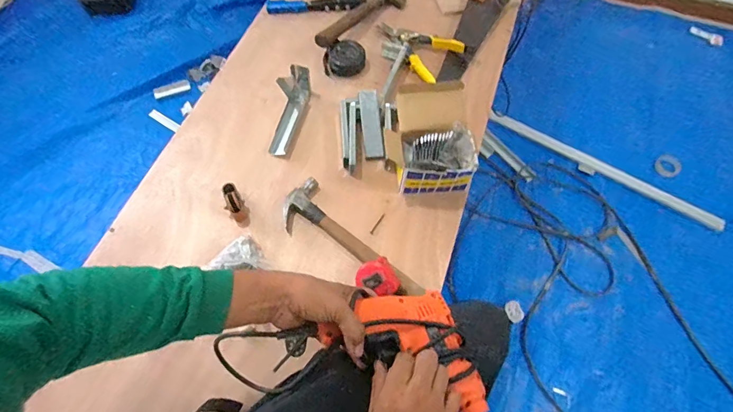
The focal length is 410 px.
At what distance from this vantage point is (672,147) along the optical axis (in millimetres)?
1643

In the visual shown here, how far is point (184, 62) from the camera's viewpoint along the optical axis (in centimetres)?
184.7

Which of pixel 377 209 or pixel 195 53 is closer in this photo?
pixel 377 209

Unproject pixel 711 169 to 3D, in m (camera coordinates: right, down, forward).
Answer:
(1.302, -0.137, 1.546)

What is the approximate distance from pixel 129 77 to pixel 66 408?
1560 millimetres

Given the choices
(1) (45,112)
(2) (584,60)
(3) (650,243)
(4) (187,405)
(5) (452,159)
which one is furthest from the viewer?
(2) (584,60)

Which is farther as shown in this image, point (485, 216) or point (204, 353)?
point (485, 216)

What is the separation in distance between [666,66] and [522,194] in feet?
3.129

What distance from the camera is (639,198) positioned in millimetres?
1475

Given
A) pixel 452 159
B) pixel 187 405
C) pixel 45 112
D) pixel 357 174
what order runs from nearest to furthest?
pixel 187 405, pixel 452 159, pixel 357 174, pixel 45 112

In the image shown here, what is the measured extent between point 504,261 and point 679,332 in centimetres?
54.1

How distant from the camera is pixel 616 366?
50.02 inches

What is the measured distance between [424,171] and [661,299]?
3.562 ft

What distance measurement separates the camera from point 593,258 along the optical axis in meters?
1.436

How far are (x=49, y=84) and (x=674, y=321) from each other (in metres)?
2.490

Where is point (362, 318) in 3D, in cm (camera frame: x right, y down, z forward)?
(-0.6, 14.1, 51.5)

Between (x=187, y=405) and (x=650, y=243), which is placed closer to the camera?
(x=187, y=405)

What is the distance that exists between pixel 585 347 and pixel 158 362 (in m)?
1.238

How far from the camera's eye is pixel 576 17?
193.6cm

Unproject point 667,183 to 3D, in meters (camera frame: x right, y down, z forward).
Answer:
(1.190, -0.089, 1.623)

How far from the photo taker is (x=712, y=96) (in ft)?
5.553

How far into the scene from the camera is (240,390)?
2.088 feet

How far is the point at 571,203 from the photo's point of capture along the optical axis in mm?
1539
